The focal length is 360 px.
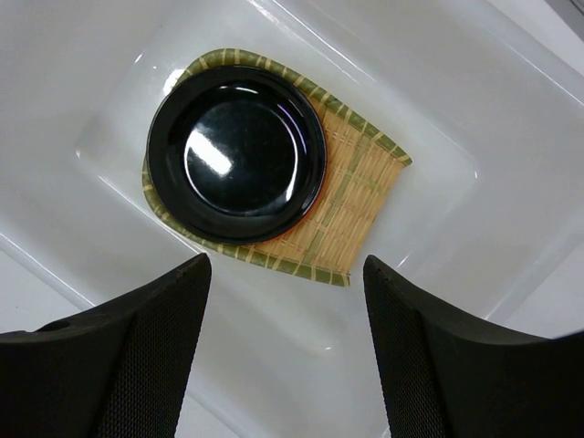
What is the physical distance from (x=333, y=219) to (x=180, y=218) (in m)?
0.133

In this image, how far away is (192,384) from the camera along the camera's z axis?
0.250m

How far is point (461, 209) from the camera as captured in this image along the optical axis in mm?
338

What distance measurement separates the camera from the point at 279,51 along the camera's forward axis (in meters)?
0.332

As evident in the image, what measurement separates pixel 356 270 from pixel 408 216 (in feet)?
0.235

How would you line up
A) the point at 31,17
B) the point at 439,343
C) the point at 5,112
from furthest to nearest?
the point at 5,112 > the point at 31,17 > the point at 439,343

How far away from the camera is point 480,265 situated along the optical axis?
10.56 inches

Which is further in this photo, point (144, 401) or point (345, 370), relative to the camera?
point (345, 370)

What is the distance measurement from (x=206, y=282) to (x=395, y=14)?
21.9 centimetres

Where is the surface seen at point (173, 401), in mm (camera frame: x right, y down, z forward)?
(-38, 56, 107)

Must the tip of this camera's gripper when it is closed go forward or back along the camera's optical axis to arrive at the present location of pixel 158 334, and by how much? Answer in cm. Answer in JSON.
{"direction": "back", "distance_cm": 5.4}

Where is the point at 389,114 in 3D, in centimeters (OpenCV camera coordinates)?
(8.3, -9.5, 33.2)

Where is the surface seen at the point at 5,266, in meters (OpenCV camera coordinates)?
(-0.306, 0.053, 0.368)

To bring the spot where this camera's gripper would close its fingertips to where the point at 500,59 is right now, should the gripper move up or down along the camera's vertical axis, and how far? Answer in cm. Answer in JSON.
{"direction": "up", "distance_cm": 11.4}

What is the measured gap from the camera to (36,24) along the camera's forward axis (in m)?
0.280

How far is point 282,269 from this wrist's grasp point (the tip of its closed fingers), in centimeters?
16.9

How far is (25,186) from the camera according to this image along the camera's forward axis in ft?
0.874

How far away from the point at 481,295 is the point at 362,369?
0.505 ft

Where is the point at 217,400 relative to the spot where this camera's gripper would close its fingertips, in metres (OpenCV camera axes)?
(-0.053, 0.111, 0.102)

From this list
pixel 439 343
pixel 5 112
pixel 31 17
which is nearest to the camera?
pixel 439 343

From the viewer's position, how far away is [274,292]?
35.4 centimetres

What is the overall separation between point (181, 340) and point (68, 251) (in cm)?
18.7

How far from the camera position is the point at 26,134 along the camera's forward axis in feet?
1.022

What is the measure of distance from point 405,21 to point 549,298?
292mm

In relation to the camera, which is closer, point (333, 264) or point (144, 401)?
point (144, 401)

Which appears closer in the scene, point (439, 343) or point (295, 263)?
point (439, 343)

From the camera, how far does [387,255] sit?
0.345 metres
